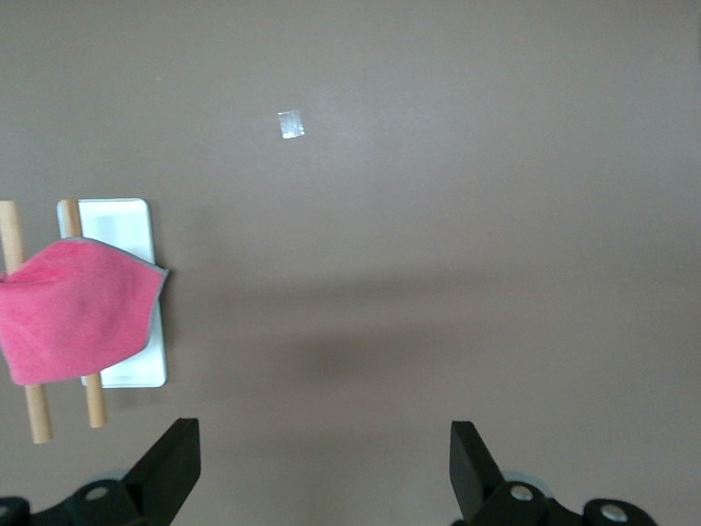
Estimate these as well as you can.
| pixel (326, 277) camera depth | 21in |
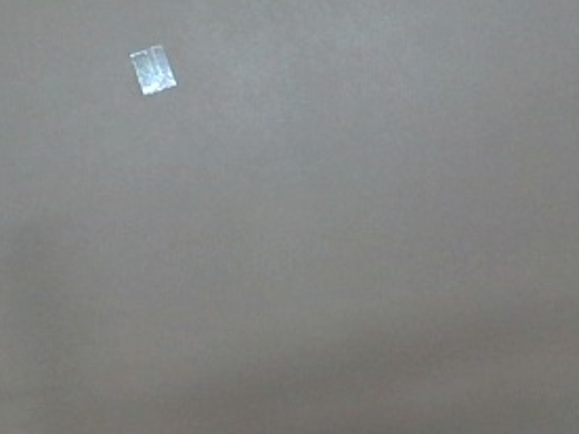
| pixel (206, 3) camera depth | 23in |
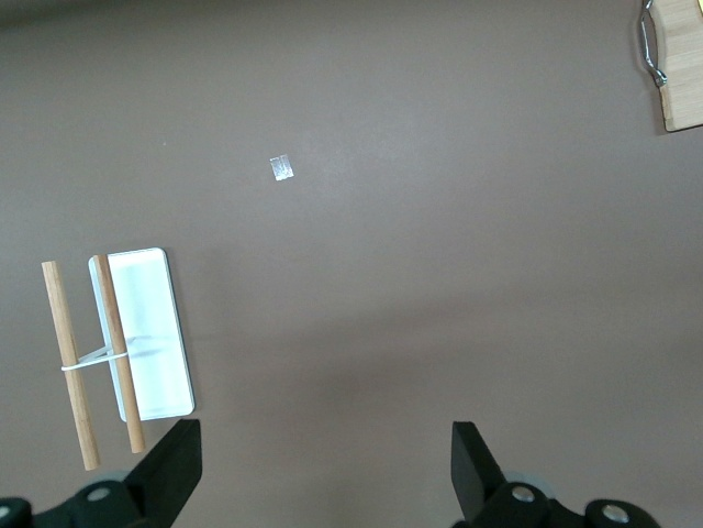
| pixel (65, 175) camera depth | 23in |
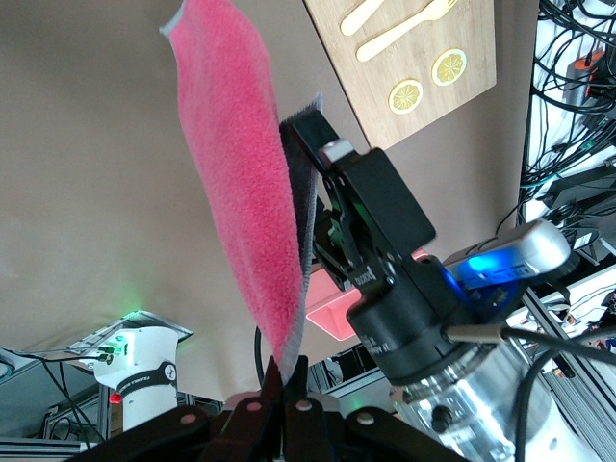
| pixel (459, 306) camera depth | 10in |
